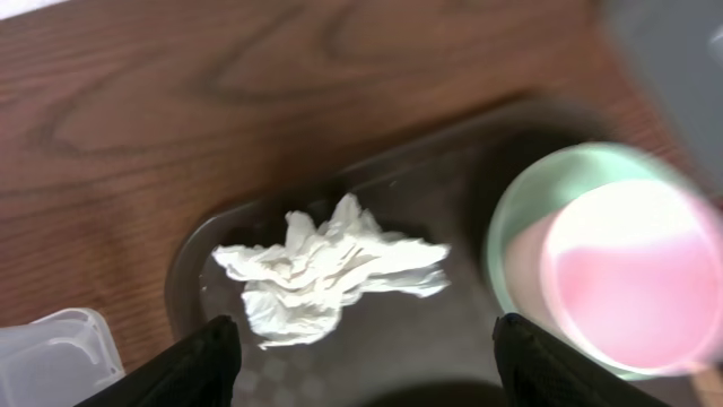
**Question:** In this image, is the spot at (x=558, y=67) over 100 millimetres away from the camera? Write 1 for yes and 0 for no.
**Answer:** 1

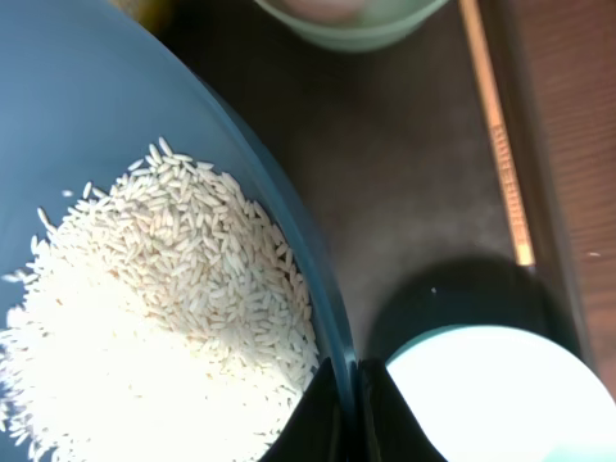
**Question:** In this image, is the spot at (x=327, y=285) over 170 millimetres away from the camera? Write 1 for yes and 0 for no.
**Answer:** 0

